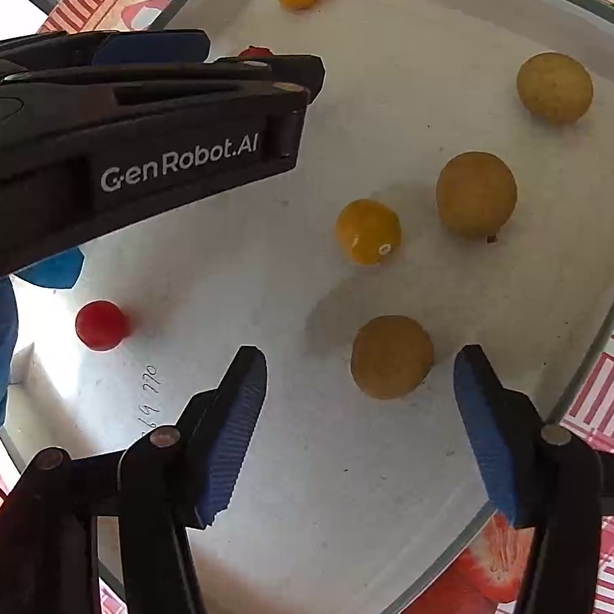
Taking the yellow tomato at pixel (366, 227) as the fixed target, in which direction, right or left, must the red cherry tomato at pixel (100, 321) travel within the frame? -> right
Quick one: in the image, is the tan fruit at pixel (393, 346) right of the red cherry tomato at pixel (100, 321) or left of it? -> right
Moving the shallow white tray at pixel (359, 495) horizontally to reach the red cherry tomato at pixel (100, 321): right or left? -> left
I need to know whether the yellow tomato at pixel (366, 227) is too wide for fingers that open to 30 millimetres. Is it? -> No
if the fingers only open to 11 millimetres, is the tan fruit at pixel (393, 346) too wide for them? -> Yes
